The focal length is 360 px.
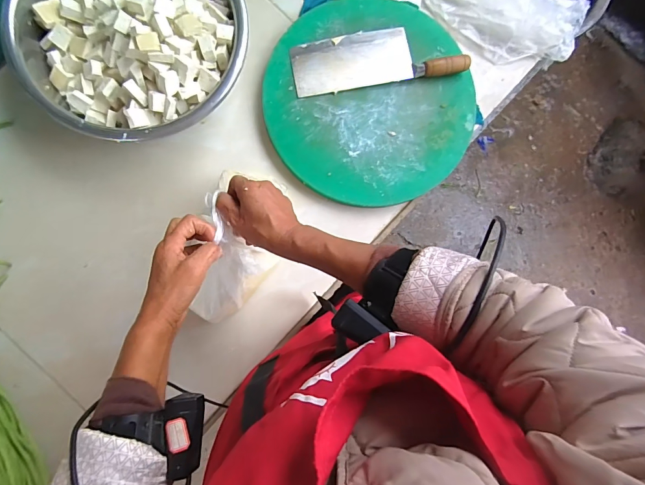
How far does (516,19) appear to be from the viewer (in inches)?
29.33

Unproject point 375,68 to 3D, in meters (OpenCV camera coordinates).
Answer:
(0.100, -0.335, 0.705)

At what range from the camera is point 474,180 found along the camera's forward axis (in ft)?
4.981

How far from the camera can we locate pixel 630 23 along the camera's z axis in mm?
1767

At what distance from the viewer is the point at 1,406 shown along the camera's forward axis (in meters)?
0.558

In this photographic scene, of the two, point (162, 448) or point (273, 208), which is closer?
point (162, 448)

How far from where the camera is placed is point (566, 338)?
251 mm

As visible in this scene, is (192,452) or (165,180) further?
(165,180)

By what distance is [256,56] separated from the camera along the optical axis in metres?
0.693

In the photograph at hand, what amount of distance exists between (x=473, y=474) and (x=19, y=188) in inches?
31.32

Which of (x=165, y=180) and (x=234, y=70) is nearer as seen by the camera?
(x=234, y=70)

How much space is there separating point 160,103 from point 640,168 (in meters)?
1.814

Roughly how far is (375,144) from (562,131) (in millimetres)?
1293

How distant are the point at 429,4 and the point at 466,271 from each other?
69.4 centimetres

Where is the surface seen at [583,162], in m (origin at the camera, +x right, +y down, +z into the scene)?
(1.109, -0.342, 1.614)

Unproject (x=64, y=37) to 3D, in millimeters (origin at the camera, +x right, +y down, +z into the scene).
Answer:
(-425, -336, 573)

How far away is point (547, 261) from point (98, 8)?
1664 millimetres

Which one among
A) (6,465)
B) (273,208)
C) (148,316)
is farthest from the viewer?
(6,465)

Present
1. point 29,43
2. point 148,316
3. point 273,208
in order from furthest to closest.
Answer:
point 29,43 > point 273,208 > point 148,316

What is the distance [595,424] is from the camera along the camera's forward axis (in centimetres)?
20.4

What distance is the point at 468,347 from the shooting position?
0.313 m

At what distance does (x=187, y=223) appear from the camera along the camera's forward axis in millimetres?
411

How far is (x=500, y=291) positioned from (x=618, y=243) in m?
1.673
